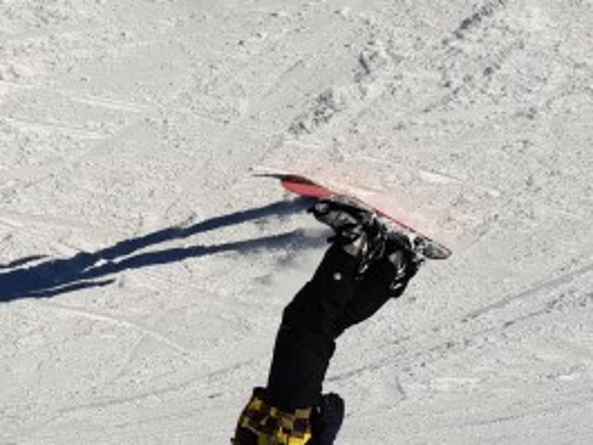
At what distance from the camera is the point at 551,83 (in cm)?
2547

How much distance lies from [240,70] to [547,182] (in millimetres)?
4674

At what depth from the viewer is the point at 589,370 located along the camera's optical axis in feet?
77.4

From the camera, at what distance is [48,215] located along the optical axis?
24782 millimetres

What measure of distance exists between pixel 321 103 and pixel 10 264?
497 cm

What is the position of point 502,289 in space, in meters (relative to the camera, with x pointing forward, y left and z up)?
(24.35, -2.82, -0.93)

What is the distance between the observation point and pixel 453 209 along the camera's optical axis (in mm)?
24847

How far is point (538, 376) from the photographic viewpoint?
23439mm

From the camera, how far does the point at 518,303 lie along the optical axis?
24.2 metres

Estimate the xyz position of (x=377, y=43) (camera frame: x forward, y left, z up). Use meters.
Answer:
(25.43, -1.14, 2.55)

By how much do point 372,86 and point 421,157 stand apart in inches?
52.0

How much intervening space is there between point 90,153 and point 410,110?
4.58 metres

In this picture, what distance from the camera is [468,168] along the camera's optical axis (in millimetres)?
24804

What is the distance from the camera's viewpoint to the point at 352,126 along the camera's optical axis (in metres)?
24.8

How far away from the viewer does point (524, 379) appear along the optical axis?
23.4 metres

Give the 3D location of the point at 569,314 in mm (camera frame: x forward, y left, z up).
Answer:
(24121, -3702, -1254)

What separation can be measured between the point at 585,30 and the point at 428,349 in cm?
542

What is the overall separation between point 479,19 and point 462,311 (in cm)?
436
